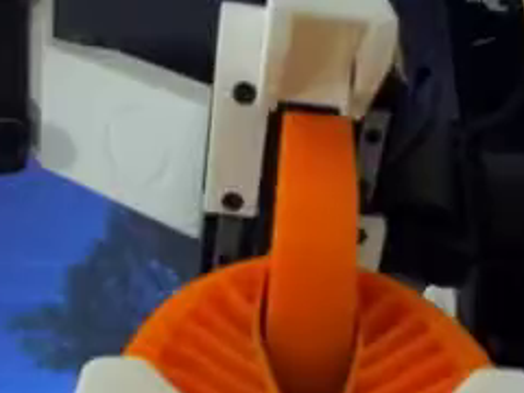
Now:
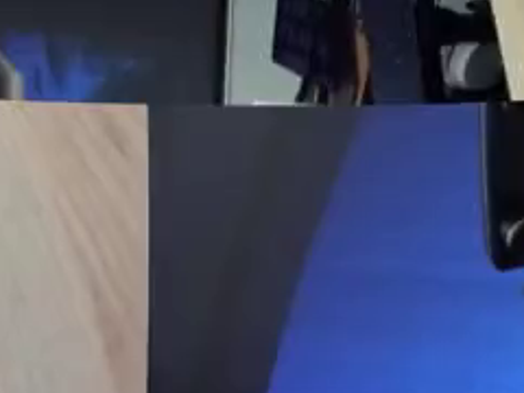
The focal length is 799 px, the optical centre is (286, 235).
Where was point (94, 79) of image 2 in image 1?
hidden
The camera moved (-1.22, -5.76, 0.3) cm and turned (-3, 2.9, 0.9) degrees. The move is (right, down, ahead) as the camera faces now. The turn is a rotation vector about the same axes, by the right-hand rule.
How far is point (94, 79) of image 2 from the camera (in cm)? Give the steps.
Match in image 1: hidden, so can't triangulate
Depth ≈ 217.5 cm
